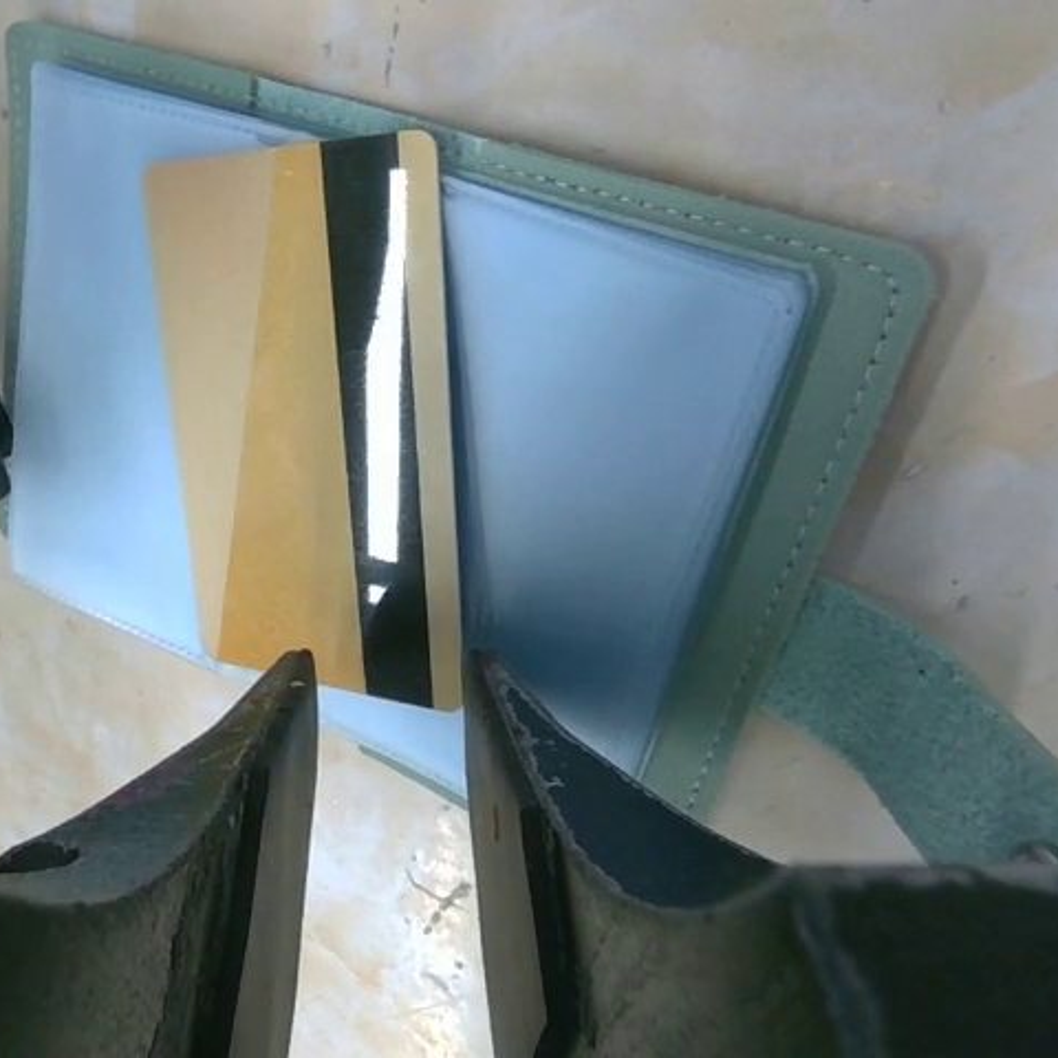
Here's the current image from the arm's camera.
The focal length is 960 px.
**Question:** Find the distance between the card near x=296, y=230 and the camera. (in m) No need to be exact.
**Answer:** 0.14 m

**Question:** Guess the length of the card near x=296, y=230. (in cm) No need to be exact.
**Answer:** 8 cm

